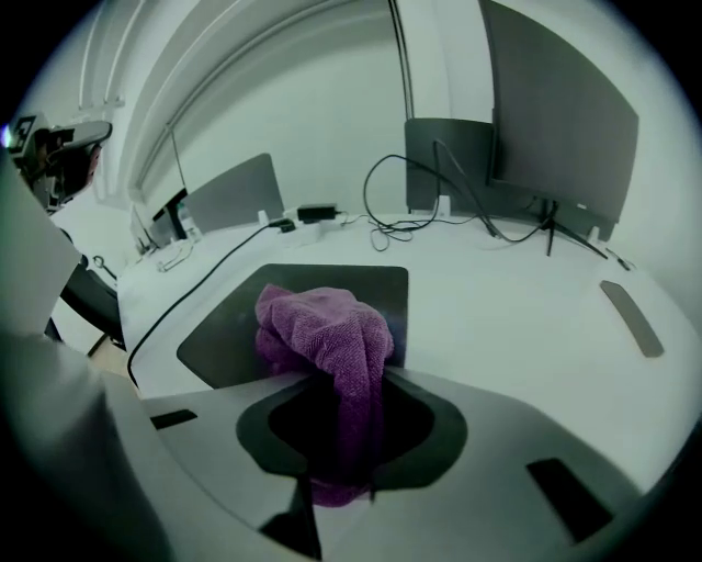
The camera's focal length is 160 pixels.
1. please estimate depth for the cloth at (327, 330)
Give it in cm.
Approximately 9.5 cm.
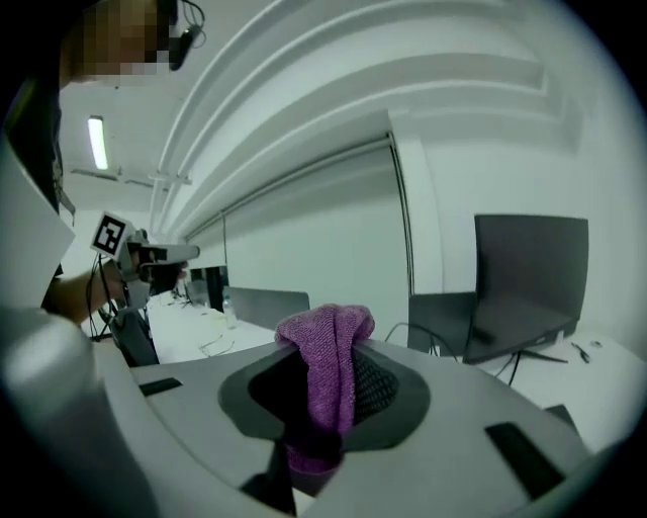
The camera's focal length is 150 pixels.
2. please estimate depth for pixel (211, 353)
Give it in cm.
Approximately 56.0 cm.
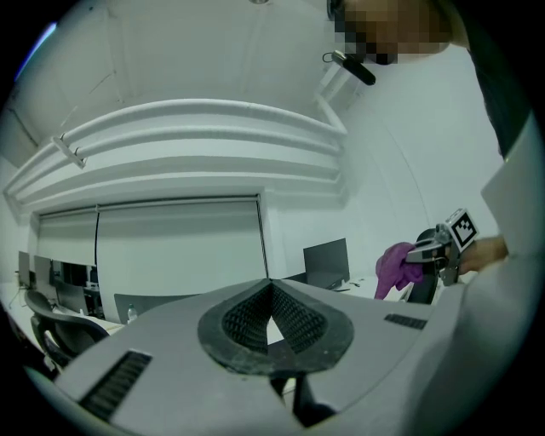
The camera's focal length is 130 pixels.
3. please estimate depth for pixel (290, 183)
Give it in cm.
Approximately 129.1 cm.
